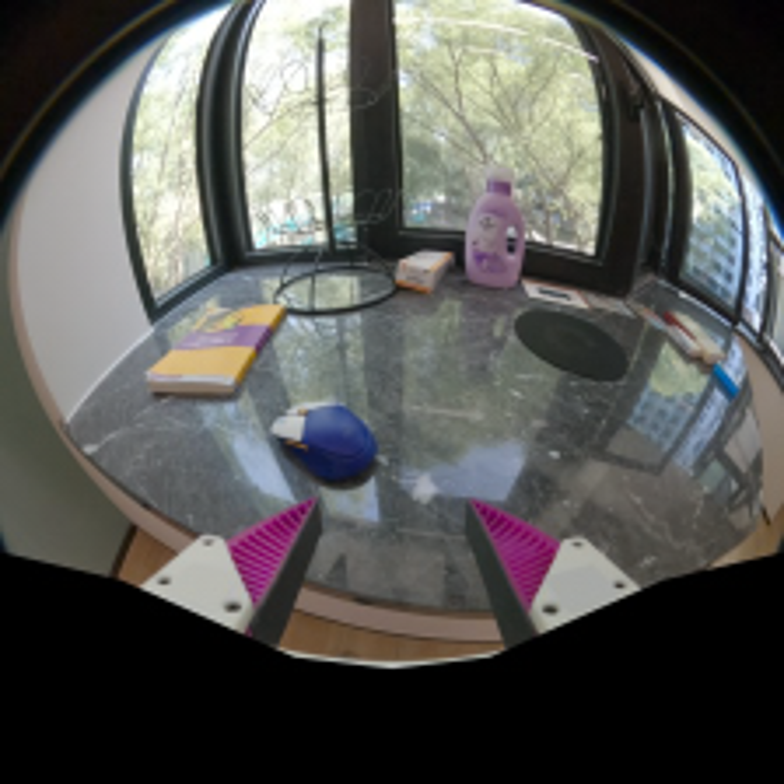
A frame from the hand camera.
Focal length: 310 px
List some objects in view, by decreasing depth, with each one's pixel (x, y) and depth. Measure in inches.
1. black wire stand: [348, 274], 26.9 in
2. white card: [544, 292], 24.0 in
3. purple detergent bottle: [488, 264], 22.9 in
4. small white orange box: [421, 271], 21.9 in
5. black round mat: [565, 341], 17.6 in
6. yellow and purple book: [215, 355], 15.7 in
7. blue computer mouse: [330, 442], 10.1 in

